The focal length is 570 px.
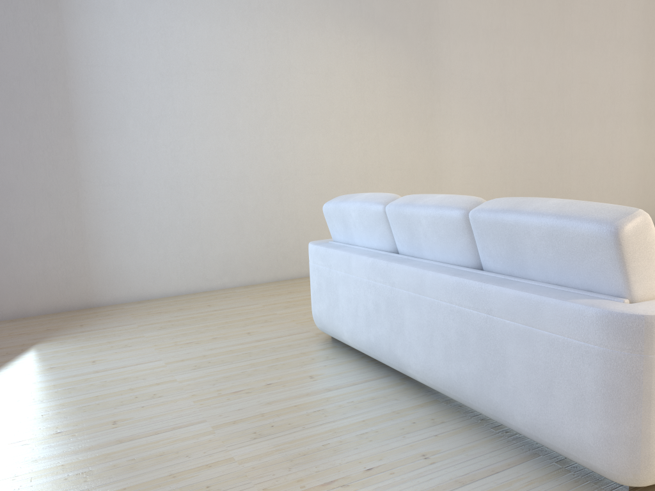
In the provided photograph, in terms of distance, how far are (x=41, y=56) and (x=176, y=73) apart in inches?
38.2

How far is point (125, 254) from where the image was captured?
4.52 metres

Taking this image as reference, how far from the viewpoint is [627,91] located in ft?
23.2

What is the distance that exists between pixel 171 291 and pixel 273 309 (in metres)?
1.09

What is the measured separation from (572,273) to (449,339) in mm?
572

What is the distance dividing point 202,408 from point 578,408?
1.50m

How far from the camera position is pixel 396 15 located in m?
5.44

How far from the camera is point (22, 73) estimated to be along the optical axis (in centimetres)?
407

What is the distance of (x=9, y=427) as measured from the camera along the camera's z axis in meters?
2.34

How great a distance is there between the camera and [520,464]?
1.86 meters

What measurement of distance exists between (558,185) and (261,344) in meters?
4.76

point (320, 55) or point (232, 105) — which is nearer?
point (232, 105)

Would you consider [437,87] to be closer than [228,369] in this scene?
No

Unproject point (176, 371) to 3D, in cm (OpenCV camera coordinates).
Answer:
(-77, 65, 290)

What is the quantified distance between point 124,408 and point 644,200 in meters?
7.20

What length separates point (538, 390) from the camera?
1.82 meters

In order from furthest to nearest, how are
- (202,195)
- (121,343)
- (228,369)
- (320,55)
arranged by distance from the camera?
1. (320,55)
2. (202,195)
3. (121,343)
4. (228,369)

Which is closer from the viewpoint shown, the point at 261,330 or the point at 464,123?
the point at 261,330

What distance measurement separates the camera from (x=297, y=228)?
204 inches

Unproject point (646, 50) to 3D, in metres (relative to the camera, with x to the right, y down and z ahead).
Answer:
(4.03, -2.46, 7.17)

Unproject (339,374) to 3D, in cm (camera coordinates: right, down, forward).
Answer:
(6, 63, 275)

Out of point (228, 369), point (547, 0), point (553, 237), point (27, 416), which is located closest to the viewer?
point (553, 237)

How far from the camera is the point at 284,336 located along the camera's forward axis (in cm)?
343
